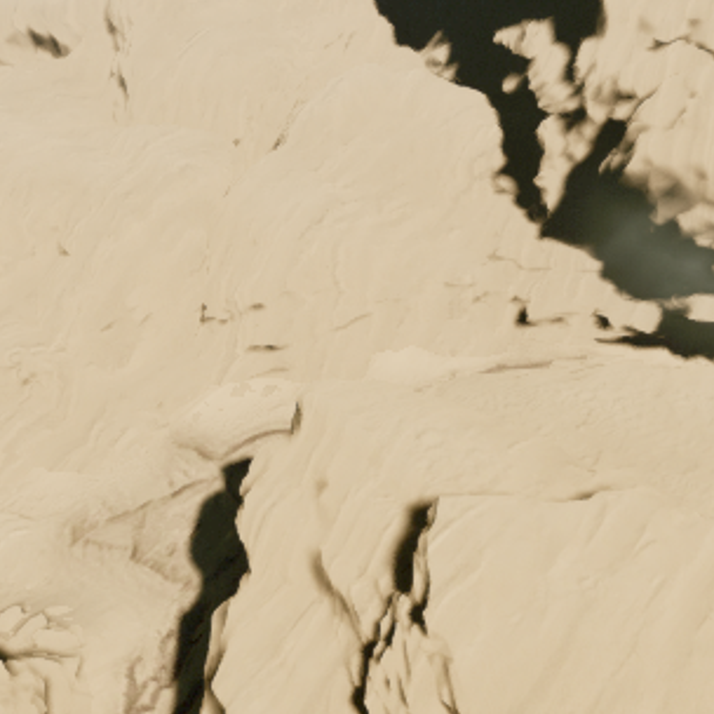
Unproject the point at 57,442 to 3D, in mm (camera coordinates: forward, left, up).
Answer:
(41339, 16056, -4310)

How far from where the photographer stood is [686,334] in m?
44.9

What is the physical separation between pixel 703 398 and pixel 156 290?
93.6 feet

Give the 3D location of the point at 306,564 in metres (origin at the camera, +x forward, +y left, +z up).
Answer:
(24.25, 1.56, -6.25)

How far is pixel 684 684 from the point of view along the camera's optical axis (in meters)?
19.4

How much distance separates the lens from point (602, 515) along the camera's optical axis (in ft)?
70.6

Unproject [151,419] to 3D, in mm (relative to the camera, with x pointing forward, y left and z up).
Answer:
(42590, 11411, -3172)

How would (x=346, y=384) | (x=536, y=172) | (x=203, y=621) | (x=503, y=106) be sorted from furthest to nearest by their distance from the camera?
(x=503, y=106), (x=536, y=172), (x=203, y=621), (x=346, y=384)

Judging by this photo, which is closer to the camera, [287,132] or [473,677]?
[473,677]

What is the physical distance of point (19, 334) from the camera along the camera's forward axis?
1620 inches

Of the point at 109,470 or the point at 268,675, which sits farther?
the point at 109,470

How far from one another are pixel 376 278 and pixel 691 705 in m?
29.0

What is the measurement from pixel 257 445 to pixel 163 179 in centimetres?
1617

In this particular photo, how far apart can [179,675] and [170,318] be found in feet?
65.2

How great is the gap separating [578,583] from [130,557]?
2310 centimetres

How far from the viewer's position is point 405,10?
189 feet

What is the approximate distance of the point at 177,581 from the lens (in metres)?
34.9

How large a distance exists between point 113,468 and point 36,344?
26.1 feet

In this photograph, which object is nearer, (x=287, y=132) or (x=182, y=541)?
(x=182, y=541)

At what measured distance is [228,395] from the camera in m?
44.7

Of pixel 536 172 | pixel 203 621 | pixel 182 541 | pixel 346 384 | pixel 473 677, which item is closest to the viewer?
pixel 473 677

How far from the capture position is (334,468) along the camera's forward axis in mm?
24809

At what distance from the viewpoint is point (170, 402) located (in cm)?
4387
